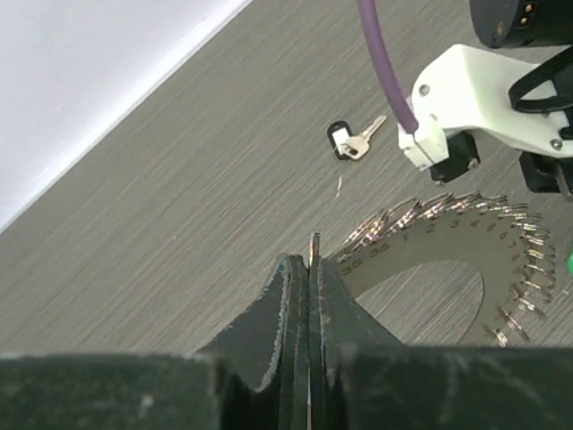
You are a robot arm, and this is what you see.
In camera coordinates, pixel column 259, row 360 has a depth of 76 mm.
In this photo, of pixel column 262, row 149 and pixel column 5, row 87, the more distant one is pixel column 5, row 87.
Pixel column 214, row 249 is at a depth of 489 mm.
